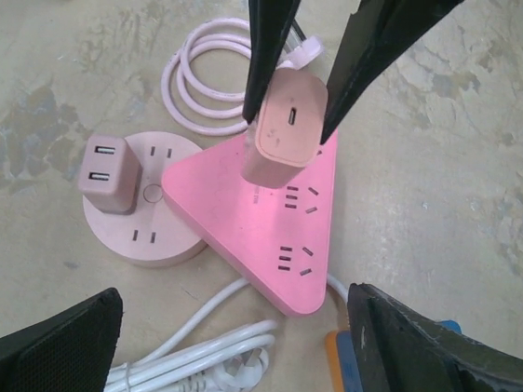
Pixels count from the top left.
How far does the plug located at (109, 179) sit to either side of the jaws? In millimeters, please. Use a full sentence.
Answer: Lining my fingers up with the plug located at (109, 179) takes a sideways move of 86 mm to the left.
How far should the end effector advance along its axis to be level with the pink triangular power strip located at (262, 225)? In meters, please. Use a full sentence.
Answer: Only counting the approach direction, the pink triangular power strip located at (262, 225) is forward of the fingertip plane by 0.093 m.
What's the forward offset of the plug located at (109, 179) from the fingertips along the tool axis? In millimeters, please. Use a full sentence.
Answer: The approach depth from the fingertips to the plug located at (109, 179) is about 105 mm.
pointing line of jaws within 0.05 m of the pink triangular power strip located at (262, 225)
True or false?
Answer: False.
